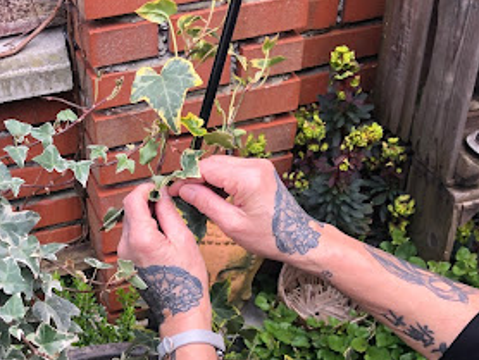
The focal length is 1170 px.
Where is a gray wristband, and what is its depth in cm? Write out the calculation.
Pixel: (190, 340)
Edge pixels: (159, 345), (223, 340)
Apparent size = √((223 - 159)² + (345 - 340)²) = 64 px
True size ≈ 6.0 cm
Depth = focal length × true size / apparent size = 1170 × 6.0 / 64 = 109.7 cm
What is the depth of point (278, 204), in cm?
113.6
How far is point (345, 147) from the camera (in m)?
1.626
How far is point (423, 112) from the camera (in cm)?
162.6
